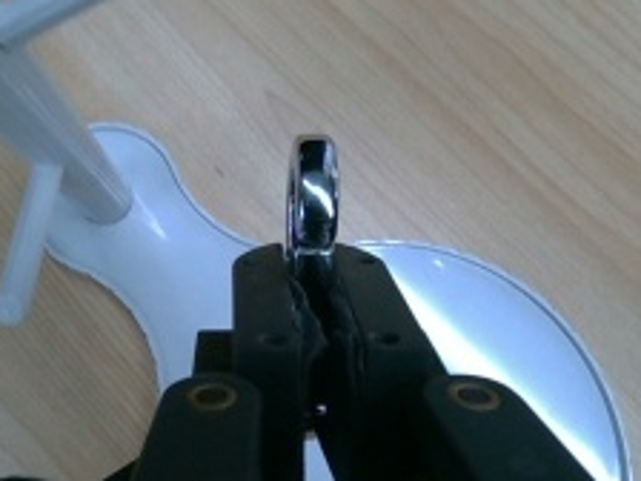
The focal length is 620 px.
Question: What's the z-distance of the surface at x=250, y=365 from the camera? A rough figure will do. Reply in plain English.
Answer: The depth of the surface at x=250, y=365 is 8 cm.

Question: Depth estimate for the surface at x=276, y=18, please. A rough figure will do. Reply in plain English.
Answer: Along the camera's viewing axis, the surface at x=276, y=18 is 26 cm out.

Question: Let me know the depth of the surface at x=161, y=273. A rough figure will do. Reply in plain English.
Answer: In camera coordinates, the surface at x=161, y=273 has a depth of 23 cm.

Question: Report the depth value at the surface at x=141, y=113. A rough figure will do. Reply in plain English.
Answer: From the lens, the surface at x=141, y=113 is about 25 cm away.

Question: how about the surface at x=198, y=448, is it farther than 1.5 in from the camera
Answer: yep

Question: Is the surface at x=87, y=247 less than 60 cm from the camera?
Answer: yep

